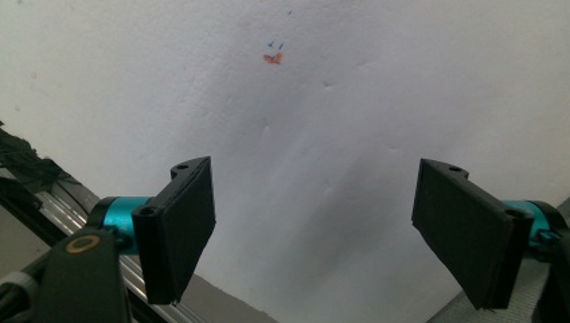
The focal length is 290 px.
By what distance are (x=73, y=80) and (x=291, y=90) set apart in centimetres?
13.5

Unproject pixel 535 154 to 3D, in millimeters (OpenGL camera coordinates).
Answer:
(114, 3, -132)

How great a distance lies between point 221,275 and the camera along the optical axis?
18.1cm

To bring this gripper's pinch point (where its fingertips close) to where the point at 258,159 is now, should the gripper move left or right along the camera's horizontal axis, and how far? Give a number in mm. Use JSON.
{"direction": "left", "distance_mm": 24}

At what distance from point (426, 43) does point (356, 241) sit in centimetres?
10.4

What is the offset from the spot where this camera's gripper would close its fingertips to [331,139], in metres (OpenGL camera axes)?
(0.014, 0.019, -0.036)

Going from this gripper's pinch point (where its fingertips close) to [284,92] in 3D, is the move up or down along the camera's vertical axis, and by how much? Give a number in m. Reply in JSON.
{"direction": "up", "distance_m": 0.043}

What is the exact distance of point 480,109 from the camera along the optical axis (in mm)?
133

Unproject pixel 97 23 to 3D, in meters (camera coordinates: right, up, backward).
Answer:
(-0.107, 0.078, -0.164)

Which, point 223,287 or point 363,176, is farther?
point 223,287

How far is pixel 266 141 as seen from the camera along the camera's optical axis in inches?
6.20

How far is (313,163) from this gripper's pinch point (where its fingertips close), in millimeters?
42

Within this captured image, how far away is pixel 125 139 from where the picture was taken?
0.577 ft

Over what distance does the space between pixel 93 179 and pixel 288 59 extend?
0.476 feet

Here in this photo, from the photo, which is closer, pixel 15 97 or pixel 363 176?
pixel 363 176

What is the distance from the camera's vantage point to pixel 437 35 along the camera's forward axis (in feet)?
0.427

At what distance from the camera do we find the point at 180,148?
169 millimetres

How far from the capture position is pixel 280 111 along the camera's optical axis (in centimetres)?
15.3

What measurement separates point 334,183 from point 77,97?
16.3cm

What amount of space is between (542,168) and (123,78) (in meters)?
0.221

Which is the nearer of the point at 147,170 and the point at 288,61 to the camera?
the point at 288,61

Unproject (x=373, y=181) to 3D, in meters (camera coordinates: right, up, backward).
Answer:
(0.045, -0.010, -0.150)

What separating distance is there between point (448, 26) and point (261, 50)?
0.087 metres

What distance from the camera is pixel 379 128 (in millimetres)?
144

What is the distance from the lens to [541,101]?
0.127 meters
